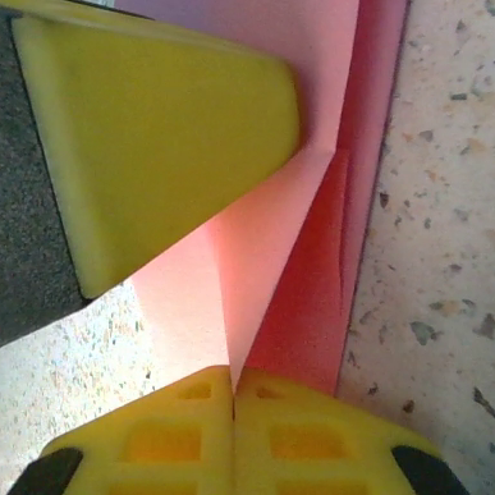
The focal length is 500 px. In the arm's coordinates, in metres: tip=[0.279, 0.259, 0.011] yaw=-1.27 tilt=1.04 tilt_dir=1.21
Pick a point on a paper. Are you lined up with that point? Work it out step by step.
Paper: pixel (329, 50)
Going straight down, the gripper lands at: (279, 384)
Offset right in the image: about 0.022 m
Offset up in the image: about 0.059 m
Image right, in the arm's axes = (cos(yaw), sin(yaw)) = (cos(-1.27), sin(-1.27)) = (0.296, -0.955)
Image up, in the arm's axes = (-sin(yaw), cos(yaw)) = (0.955, 0.296)
Move = offset right * image right + offset up * image up = 0.022 * (0.296, -0.955) + 0.059 * (0.955, 0.296) = (0.063, -0.004) m
Goal = tip + move = (0.279, 0.259) + (0.063, -0.004) = (0.342, 0.255) m
Length of the move = sqrt(0.063^2 + (-0.004)^2) = 0.063 m
Lined up (within 0.02 m)? 0.063 >= 0.02, so no
